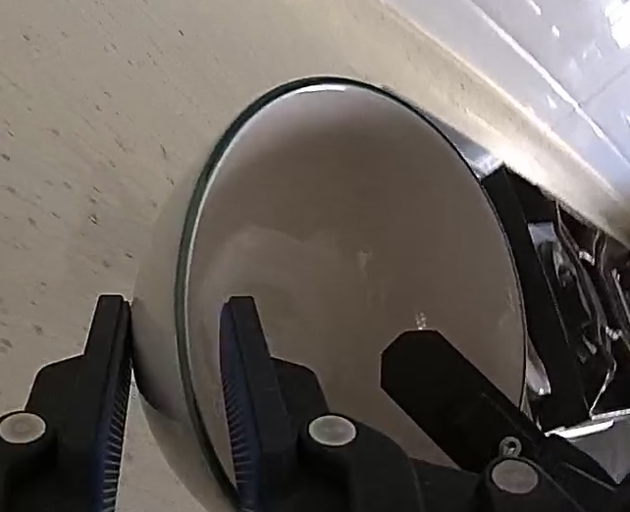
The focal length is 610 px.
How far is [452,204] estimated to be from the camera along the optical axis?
0.162 m

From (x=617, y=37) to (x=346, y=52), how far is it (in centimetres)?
37.3

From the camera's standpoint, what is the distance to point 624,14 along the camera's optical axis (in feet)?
1.921

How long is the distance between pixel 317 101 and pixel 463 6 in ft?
1.496

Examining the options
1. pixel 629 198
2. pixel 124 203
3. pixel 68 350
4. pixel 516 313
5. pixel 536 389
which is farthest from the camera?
pixel 629 198

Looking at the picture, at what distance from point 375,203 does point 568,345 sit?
11.10 inches

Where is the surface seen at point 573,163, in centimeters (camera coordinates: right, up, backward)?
(38.0, 11.6, -81.9)

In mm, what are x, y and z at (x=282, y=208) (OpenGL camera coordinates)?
(-8, 12, -155)

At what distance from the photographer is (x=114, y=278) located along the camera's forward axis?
0.223 metres

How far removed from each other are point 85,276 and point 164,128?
0.097 metres

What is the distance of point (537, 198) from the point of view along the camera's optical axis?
46.1 cm

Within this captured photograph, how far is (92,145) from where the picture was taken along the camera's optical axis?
24.3cm

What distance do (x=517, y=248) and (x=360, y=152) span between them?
0.307 m

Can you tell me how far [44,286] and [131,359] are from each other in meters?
0.111

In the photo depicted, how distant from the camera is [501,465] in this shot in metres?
0.078

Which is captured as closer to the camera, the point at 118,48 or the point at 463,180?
the point at 463,180

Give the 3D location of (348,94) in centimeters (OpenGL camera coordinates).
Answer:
(0.9, 3.8, -14.1)

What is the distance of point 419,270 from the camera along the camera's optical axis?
0.556 ft

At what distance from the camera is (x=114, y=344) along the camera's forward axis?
9.9 cm

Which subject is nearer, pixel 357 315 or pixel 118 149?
pixel 357 315

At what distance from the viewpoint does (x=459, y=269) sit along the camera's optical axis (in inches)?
6.52

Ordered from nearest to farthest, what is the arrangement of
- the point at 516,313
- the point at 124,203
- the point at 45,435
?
1. the point at 45,435
2. the point at 516,313
3. the point at 124,203

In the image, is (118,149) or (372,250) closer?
(372,250)
